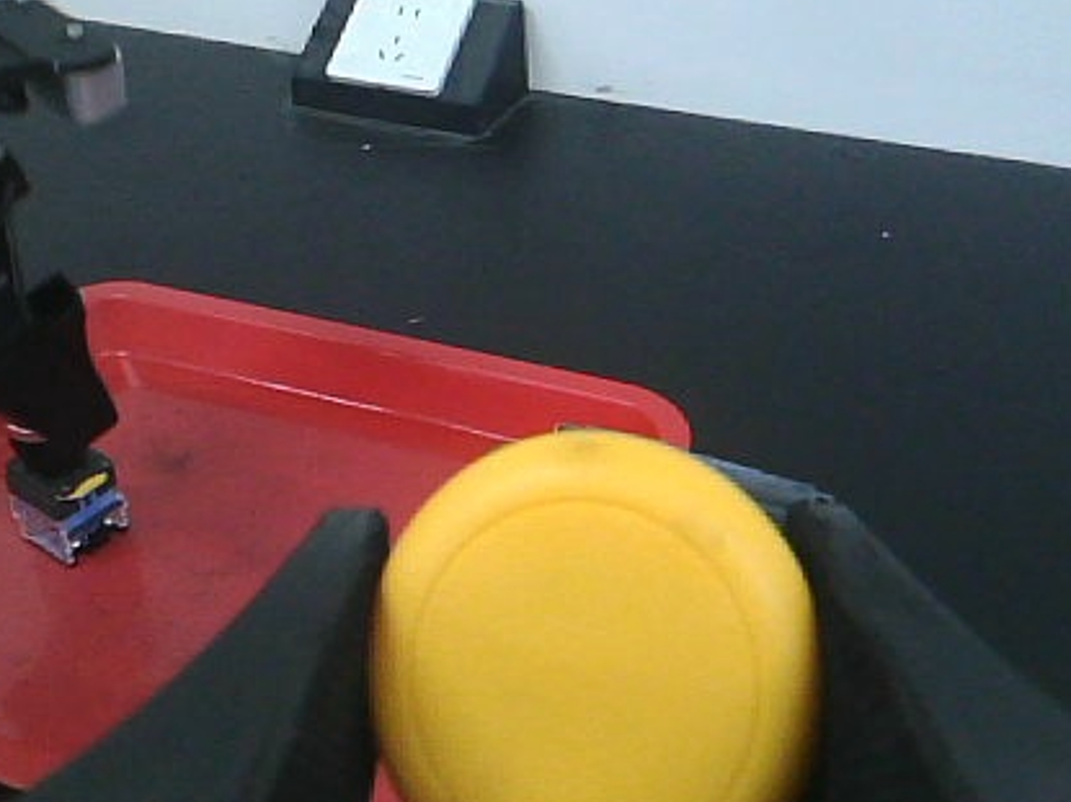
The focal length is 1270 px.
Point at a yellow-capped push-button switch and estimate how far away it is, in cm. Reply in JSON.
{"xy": [594, 640], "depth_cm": 10.0}
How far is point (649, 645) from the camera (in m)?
0.10
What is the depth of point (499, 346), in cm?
65.9
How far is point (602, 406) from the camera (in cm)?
56.9
